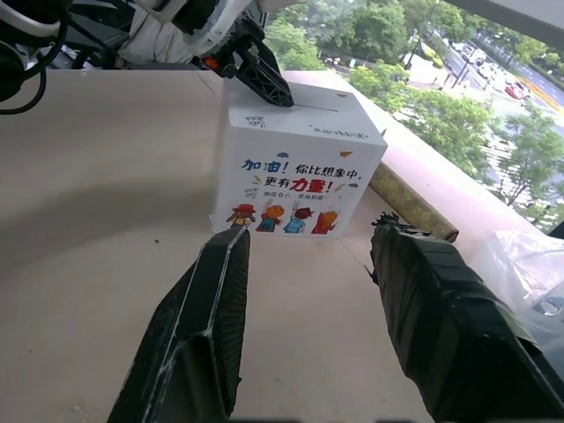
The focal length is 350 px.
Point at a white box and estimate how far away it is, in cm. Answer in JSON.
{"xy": [298, 165], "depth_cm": 37.7}
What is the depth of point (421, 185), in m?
0.57
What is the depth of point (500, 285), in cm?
39.1
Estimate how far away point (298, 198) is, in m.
0.41
